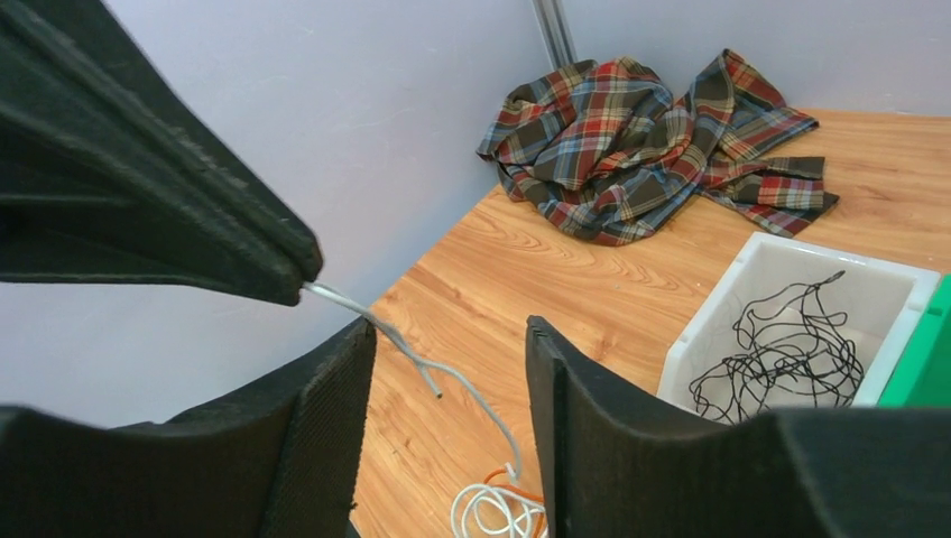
What direction, left or right, puts the gripper in line with the white bin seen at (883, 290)?
Answer:
Right.
fingers to the green tray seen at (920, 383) how far
Answer:
About 12.5 inches.
How far does the TCP still need to travel forward to reach the level of the white bin?
Answer:
About 5.1 inches.
